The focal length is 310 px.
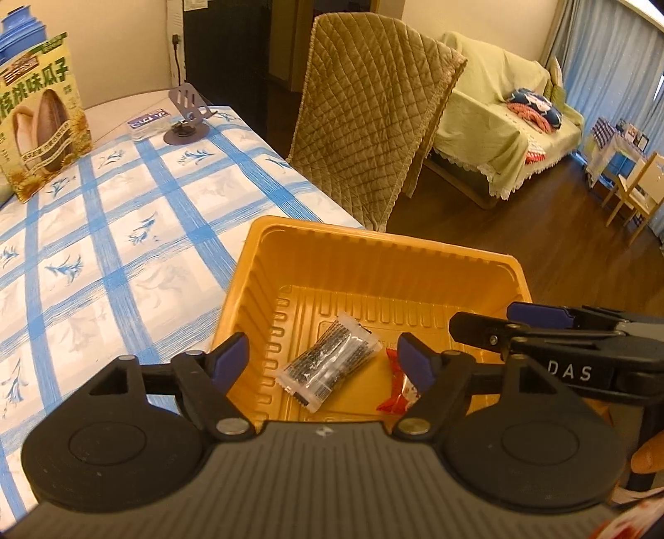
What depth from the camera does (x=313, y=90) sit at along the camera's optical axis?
31.51 inches

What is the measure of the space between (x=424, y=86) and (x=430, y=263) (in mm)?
513

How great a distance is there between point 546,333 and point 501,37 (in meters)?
3.02

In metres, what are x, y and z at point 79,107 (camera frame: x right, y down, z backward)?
(-0.440, -0.279, -0.373)

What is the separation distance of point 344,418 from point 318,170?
2.763ft

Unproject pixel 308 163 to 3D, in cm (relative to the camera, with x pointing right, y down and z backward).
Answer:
(-5.1, -32.0, -97.5)

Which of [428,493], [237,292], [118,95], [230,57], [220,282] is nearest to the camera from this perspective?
[428,493]

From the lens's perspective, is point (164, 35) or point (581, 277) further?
point (581, 277)

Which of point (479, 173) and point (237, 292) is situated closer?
point (237, 292)

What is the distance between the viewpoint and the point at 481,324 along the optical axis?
0.18 metres

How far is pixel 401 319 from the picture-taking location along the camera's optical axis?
0.30 metres

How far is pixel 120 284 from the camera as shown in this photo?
28.7 centimetres

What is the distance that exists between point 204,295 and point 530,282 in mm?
1661

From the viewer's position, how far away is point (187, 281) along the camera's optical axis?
11.89 inches

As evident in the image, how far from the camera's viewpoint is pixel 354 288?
1.020ft

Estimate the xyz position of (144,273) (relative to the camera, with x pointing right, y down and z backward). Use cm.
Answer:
(-19.7, 1.2, -30.0)

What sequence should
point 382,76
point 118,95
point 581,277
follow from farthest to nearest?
point 581,277 → point 118,95 → point 382,76

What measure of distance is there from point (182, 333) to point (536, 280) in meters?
1.75

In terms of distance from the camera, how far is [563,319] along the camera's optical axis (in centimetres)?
16.7

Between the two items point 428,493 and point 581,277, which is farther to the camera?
point 581,277

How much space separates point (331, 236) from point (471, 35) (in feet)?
7.98

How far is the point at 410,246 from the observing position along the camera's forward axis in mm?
278

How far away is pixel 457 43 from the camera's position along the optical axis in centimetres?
133.1
